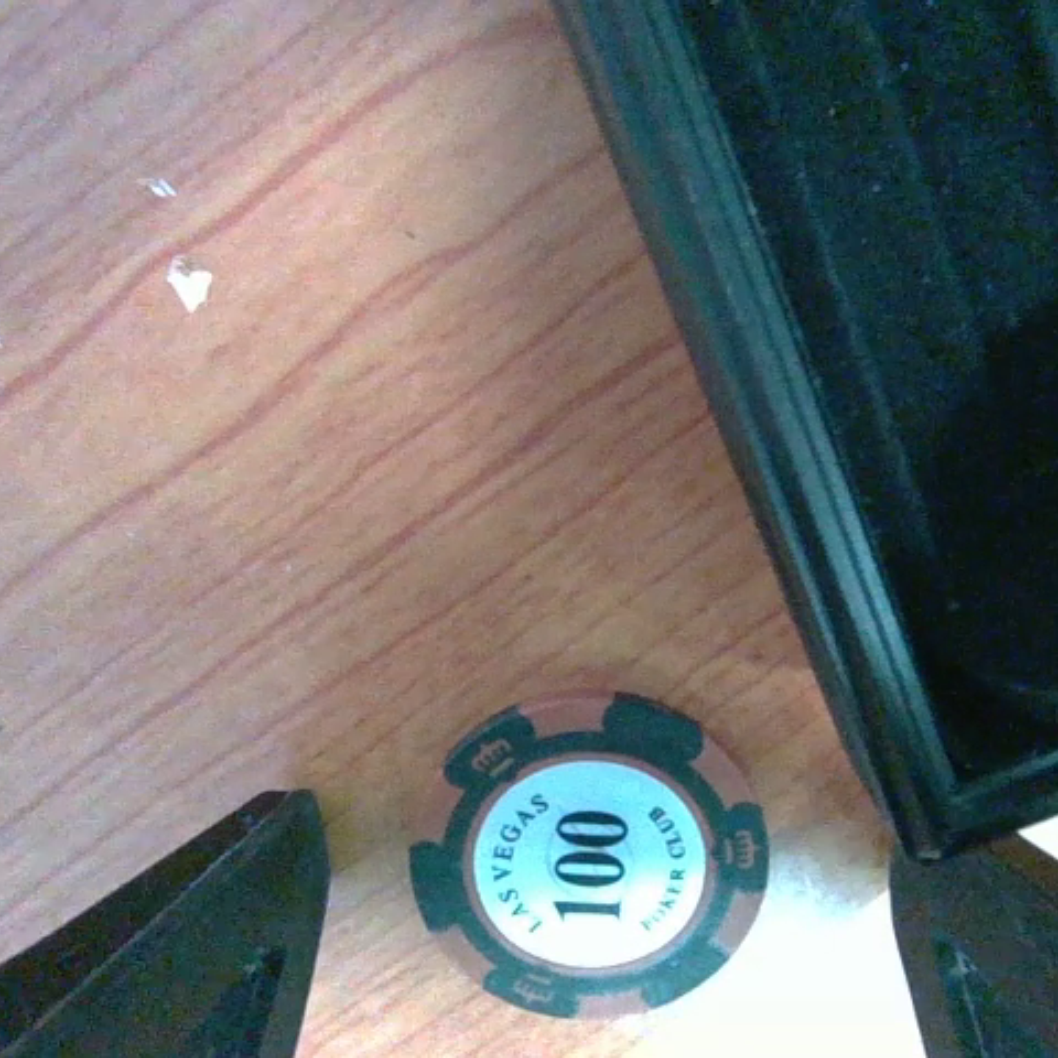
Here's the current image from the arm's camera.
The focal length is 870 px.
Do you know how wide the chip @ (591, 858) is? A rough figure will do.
4 cm
